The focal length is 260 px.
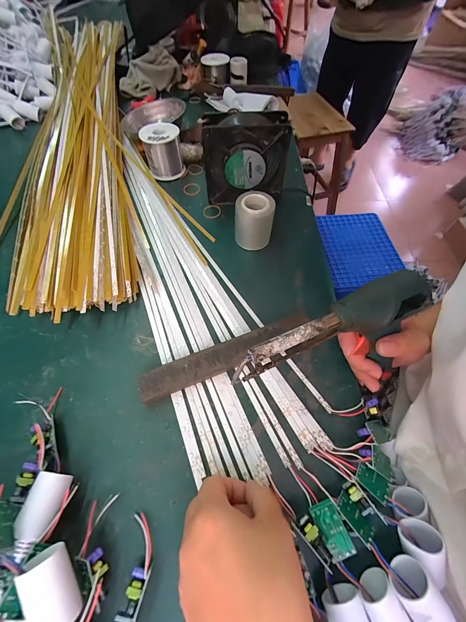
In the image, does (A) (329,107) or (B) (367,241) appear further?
(A) (329,107)

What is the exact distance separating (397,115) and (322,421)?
258.6 cm

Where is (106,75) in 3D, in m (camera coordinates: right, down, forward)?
(-0.291, -0.542, 0.589)

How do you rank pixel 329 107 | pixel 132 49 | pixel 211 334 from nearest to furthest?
1. pixel 211 334
2. pixel 132 49
3. pixel 329 107

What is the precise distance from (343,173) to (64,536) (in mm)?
1881

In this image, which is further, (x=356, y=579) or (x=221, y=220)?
(x=221, y=220)

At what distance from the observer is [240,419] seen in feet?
0.877

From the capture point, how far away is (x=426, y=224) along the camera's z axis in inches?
64.50

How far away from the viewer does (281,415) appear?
0.269 m

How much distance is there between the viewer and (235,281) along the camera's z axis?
0.356 meters

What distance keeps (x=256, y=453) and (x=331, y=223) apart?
107.2 cm

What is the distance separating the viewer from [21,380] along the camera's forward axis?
0.945 ft

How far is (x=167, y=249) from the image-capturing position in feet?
1.265

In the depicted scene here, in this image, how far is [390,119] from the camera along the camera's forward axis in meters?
1.918

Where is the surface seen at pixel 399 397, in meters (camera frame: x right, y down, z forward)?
(0.217, 0.113, 0.335)

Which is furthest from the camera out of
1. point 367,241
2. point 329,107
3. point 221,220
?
point 329,107

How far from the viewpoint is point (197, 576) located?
6.24 inches

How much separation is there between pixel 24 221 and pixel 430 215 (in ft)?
6.739

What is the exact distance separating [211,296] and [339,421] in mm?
209

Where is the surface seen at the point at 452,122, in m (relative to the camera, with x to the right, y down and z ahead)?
(1.463, -1.254, 1.707)

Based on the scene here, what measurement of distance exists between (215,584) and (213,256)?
13.06 inches

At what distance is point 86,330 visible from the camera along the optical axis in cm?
31.9

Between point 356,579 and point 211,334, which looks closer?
point 356,579
